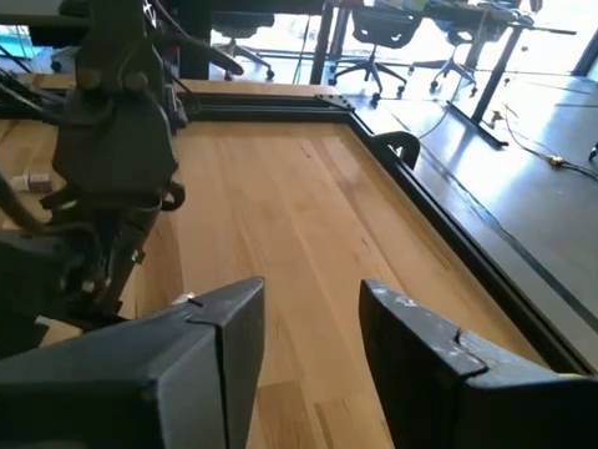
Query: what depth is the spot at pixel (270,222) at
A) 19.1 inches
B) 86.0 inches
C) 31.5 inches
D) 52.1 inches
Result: A
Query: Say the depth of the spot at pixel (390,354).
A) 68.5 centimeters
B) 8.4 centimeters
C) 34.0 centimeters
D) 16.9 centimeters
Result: B
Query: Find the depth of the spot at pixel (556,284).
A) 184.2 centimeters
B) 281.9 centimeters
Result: A
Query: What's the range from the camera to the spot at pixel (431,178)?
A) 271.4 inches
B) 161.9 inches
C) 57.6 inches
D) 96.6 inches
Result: D
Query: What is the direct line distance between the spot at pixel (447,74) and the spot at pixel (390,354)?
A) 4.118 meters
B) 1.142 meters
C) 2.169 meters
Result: A
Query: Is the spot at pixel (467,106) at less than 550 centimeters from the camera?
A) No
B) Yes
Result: B
